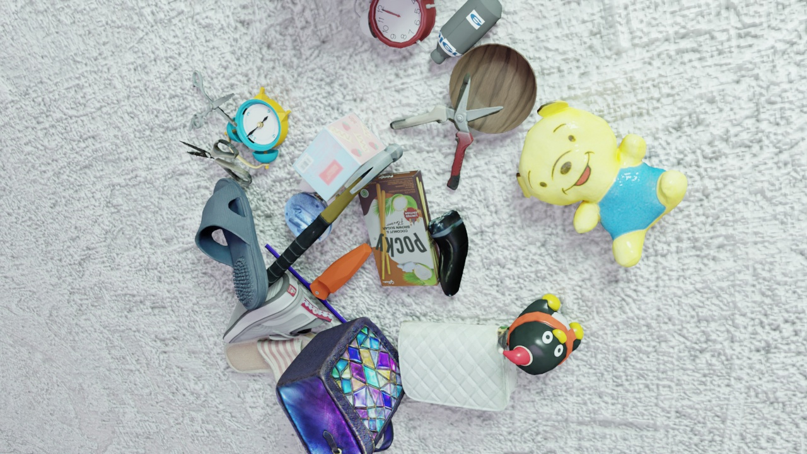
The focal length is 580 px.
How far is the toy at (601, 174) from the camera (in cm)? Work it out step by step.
Edge pixels: (539, 107), (676, 207)
Real span across the view: about 22.1 cm
Apparent span = sqrt((676 - 539)^2 + (207 - 107)^2) = 170 px
Distance = focal length * real span / apparent span = 580 * 22.1 / 170 = 75.4 cm
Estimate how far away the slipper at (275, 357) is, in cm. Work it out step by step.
Edge pixels: (224, 348), (315, 335)
Real span across the view: about 18.2 cm
Apparent span = sqrt((315 - 224)^2 + (348 - 335)^2) = 92 px
Distance = focal length * real span / apparent span = 580 * 18.2 / 92 = 114.7 cm
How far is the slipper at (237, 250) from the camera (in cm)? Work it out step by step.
Edge pixels: (219, 180), (250, 310)
Real span across the view: about 22.5 cm
Apparent span = sqrt((250 - 219)^2 + (310 - 180)^2) = 134 px
Distance = focal length * real span / apparent span = 580 * 22.5 / 134 = 97.4 cm
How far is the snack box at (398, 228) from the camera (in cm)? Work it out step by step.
Edge pixels: (388, 173), (410, 286)
Real span across the view: about 18.5 cm
Apparent span = sqrt((410 - 388)^2 + (286 - 173)^2) = 115 px
Distance = focal length * real span / apparent span = 580 * 18.5 / 115 = 93.3 cm
